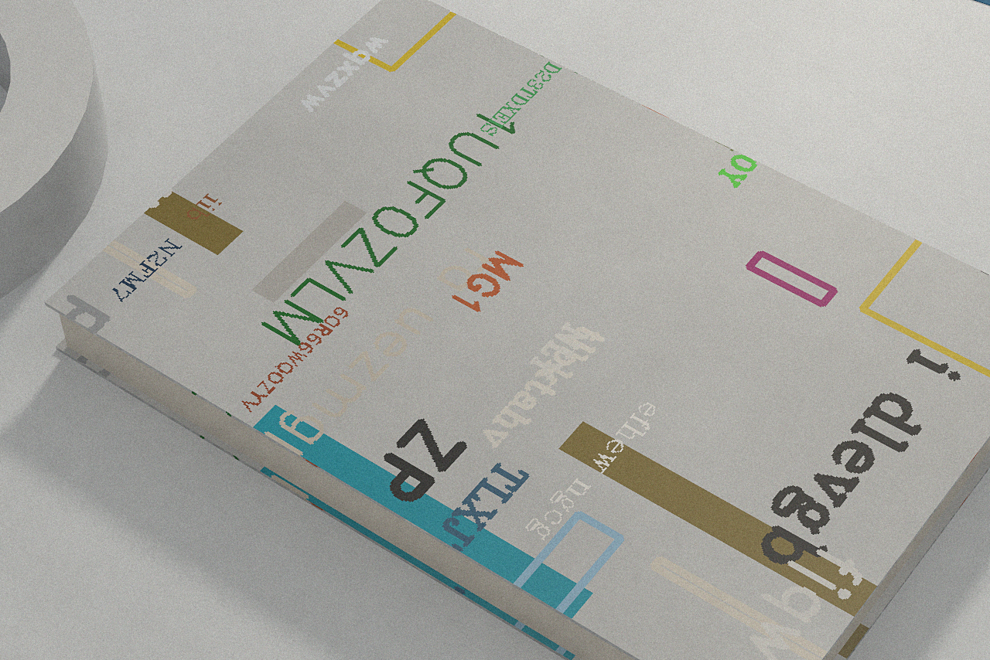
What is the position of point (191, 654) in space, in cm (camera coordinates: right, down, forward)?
(-6.0, 6.4, 46.6)

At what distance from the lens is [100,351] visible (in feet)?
1.664

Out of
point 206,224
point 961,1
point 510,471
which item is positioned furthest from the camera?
point 961,1

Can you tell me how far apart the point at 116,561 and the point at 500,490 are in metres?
0.080

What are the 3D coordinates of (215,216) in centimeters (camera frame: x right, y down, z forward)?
(-6.1, -2.5, 52.0)

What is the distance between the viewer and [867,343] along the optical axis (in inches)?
19.42

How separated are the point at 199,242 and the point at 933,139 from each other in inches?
6.79

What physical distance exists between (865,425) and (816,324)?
0.091 feet

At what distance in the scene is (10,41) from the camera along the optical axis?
54.5 cm

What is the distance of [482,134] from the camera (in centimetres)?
53.4

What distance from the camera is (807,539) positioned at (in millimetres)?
462

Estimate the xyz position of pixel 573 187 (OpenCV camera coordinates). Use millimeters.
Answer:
(17, -31, 523)

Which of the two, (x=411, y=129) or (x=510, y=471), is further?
(x=411, y=129)

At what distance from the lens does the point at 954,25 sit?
578 millimetres

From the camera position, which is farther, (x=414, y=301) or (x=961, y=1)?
(x=961, y=1)

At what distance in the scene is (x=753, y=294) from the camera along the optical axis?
50.3 centimetres

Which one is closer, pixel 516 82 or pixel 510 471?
pixel 510 471

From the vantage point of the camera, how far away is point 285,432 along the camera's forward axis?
1.578 ft

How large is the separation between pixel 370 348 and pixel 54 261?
0.085m

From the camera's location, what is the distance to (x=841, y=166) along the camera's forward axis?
0.548m

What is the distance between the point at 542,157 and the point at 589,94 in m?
0.023

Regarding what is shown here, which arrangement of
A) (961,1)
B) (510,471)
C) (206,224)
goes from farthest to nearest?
1. (961,1)
2. (206,224)
3. (510,471)

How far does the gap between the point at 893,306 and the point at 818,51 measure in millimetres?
96
